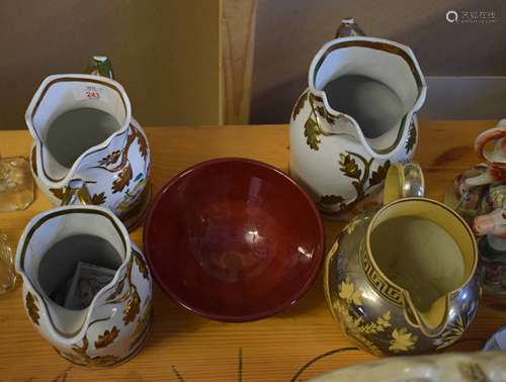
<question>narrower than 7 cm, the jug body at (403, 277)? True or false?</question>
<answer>false</answer>
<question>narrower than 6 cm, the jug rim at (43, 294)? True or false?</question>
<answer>false</answer>
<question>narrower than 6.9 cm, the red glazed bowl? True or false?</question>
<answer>false</answer>
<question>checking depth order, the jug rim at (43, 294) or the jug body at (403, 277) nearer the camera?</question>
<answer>the jug rim</answer>
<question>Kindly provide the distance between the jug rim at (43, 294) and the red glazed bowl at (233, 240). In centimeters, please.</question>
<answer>23.9 cm</answer>
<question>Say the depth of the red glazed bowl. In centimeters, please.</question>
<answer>88.8 cm</answer>
